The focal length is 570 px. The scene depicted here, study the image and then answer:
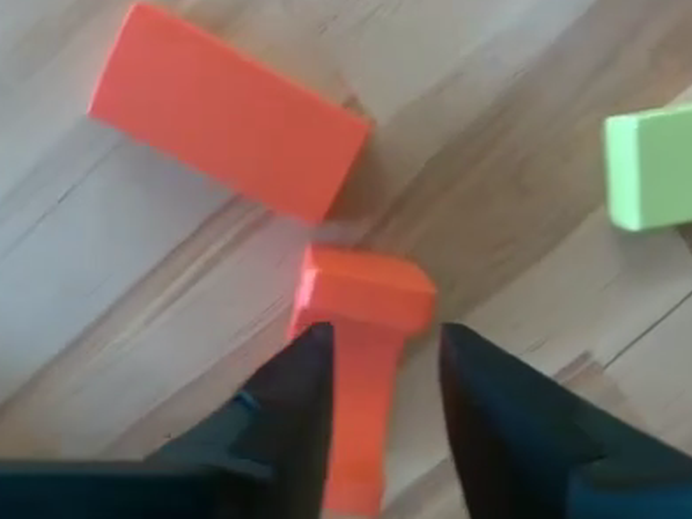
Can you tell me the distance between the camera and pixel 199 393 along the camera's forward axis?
160mm

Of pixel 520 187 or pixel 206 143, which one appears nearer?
pixel 206 143

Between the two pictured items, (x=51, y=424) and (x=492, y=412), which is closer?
(x=492, y=412)

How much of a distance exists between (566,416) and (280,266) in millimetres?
95

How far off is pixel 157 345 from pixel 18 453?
5.2 centimetres

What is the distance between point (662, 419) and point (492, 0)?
13.2 cm

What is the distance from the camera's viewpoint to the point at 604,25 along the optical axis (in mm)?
144

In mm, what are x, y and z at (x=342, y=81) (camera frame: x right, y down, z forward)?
(-1, -45, 143)

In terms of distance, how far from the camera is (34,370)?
0.510ft

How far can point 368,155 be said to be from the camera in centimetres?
14.8

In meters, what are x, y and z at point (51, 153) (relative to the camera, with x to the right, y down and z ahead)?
(-0.074, -0.027, 0.142)

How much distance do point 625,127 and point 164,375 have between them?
0.138 metres

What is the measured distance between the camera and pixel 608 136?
150 mm

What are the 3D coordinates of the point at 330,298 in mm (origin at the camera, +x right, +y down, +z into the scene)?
(-3, 8, 122)

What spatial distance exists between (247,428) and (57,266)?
107 millimetres

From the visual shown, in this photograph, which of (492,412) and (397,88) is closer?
(492,412)

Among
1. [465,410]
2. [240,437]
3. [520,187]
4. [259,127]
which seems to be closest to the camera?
[240,437]

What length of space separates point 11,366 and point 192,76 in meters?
0.094

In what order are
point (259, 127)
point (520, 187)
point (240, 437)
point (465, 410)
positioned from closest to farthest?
point (240, 437)
point (465, 410)
point (259, 127)
point (520, 187)

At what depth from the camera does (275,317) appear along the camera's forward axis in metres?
0.157

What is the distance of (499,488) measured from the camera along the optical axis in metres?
0.079

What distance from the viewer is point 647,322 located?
165 mm

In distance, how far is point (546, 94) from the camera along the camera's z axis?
147 millimetres
